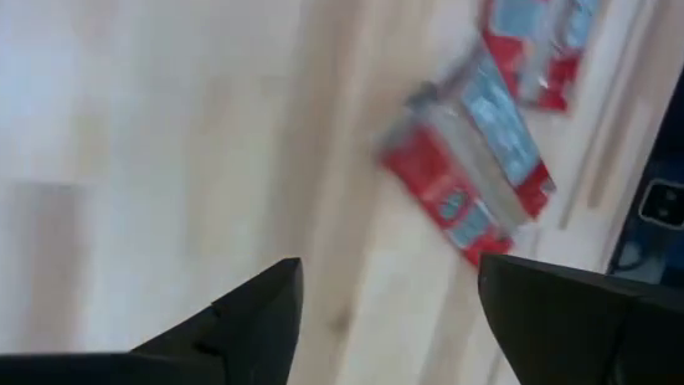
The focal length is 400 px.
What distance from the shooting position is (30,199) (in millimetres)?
219

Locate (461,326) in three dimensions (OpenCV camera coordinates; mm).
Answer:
(117, 131, 386)

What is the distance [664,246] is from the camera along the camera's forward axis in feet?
1.50

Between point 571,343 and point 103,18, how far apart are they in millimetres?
251

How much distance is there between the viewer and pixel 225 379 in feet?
0.21

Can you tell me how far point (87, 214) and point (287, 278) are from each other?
19.3cm

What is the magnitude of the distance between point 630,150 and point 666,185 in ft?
0.23

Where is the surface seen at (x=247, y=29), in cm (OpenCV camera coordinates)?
(-5.7, -9.9, 24.8)

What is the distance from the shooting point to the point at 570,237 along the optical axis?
43.0 centimetres

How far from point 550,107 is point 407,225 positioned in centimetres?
17.6

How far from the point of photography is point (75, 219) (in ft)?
0.75

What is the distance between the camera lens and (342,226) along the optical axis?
305 mm

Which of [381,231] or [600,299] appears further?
[381,231]

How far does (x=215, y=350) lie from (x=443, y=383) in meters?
0.39

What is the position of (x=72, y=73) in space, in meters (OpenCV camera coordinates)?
(-0.142, -0.062, 0.215)

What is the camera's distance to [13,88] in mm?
206

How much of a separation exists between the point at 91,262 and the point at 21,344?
0.06 metres

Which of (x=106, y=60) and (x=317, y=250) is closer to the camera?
(x=106, y=60)

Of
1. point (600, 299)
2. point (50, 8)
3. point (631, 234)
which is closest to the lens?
point (600, 299)

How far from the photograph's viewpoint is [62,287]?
9.23 inches

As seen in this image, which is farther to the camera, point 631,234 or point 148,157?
point 631,234

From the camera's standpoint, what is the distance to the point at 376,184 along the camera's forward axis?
31.0 centimetres

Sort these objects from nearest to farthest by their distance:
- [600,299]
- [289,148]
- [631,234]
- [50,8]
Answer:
[600,299] < [50,8] < [289,148] < [631,234]
